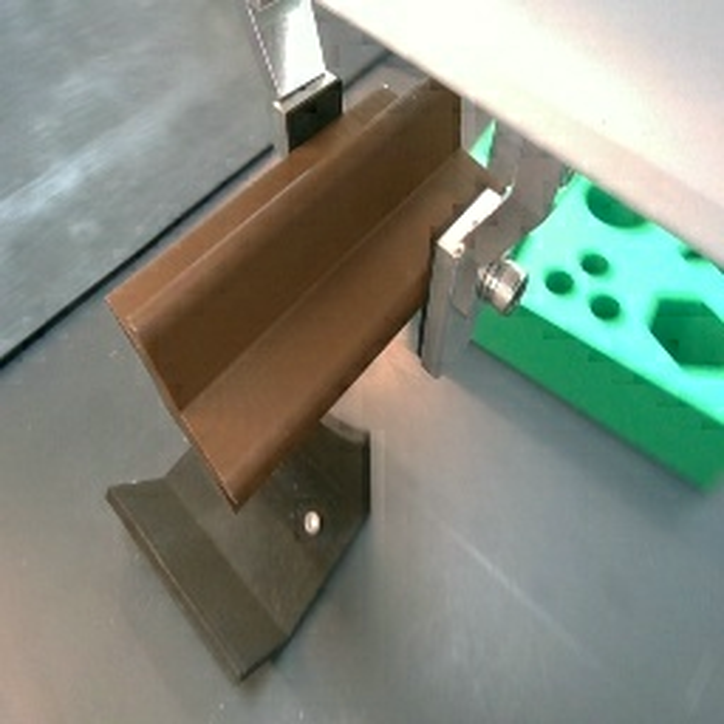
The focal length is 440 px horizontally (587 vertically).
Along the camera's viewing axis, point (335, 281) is 125 millimeters out.
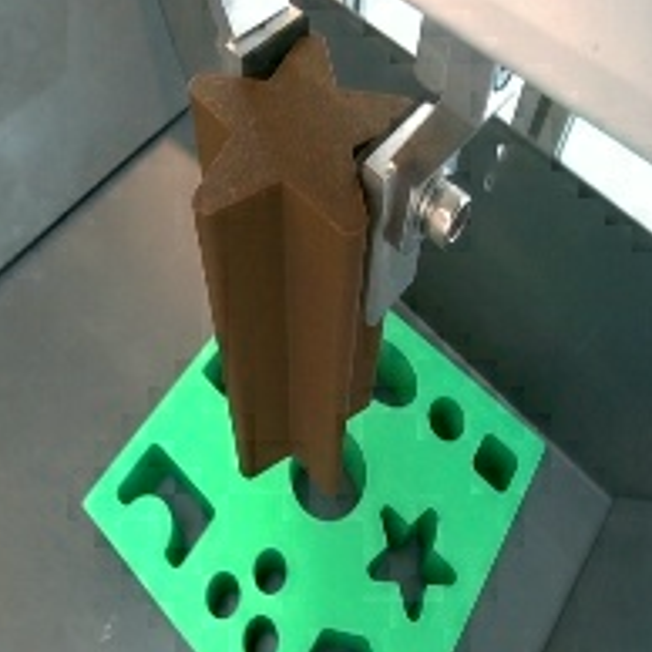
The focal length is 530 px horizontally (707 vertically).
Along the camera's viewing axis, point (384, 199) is 114 millimeters out.
